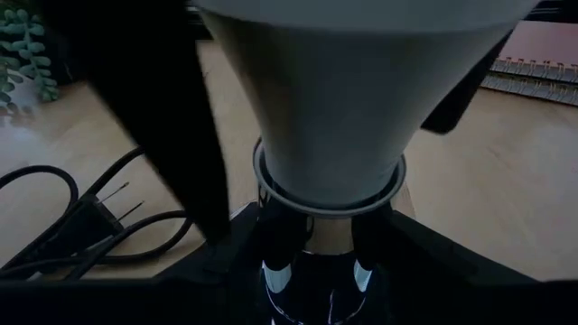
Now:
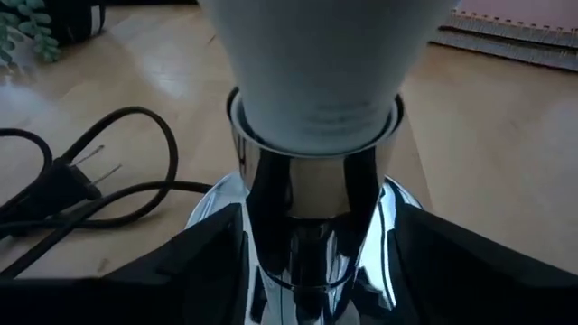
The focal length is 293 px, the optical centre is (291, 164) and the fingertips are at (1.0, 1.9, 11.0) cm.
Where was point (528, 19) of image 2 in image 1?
[528, 56]
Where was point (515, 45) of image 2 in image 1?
[516, 80]
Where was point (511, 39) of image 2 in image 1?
[511, 74]
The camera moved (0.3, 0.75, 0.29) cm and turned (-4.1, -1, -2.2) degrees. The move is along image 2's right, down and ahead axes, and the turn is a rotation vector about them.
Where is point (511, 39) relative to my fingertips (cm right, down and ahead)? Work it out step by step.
Same point in image 1: (511, 74)
Lens distortion: too large to triangulate
Depth by eye: about 23.1 cm
Right of the camera: about 17.6 cm
Down from the camera: about -10.0 cm
From the fingertips = (right, down, depth) - fingertips = (17.6, -10.0, 23.1) - (1.0, 1.9, 11.0) = (16.6, -11.9, 12.1) cm
Is that point where the fingertips would close? no
